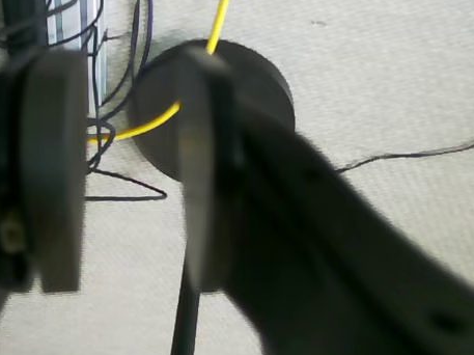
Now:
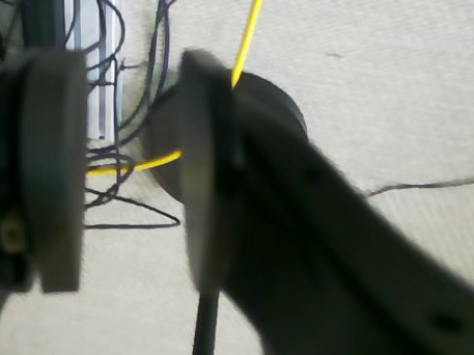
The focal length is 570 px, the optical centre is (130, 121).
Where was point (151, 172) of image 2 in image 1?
[136, 143]
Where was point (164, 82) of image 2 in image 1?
[148, 53]
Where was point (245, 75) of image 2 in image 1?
[227, 43]
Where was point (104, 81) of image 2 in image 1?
[86, 52]
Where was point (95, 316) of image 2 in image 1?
[85, 292]
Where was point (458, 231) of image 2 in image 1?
[445, 201]
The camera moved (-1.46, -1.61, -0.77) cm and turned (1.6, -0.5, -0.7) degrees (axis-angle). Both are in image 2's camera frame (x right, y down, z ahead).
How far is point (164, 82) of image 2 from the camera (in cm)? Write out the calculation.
Match in image 1: (148, 53)
Lens distortion: small
Without the rotation = (148, 53) rotated by (-1.6, 0.5, 0.7) degrees = (154, 69)
Disparity in y = 69 - 82 = -13 px
Pixels from centre = 69 - 121 = -52 px
Depth = (focal length · move down - pixels from centre · move ahead) / disparity = (570 · (-1.61) - (-52) · (-0.77)) / (-13) = (-917.7 - 40.04) / (-13) = -957.74 / (-13) = 73.7 cm
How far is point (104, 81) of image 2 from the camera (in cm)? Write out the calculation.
Match in image 1: (86, 52)
Lens distortion: small
Without the rotation = (86, 52) rotated by (-1.6, 0.5, 0.7) degrees = (92, 68)
Disparity in y = 68 - 81 = -13 px
Pixels from centre = 68 - 121 = -53 px
Depth = (focal length · move down - pixels from centre · move ahead) / disparity = (570 · (-1.61) - (-53) · (-0.77)) / (-13) = (-917.7 - 40.81) / (-13) = -958.51 / (-13) = 73.7 cm
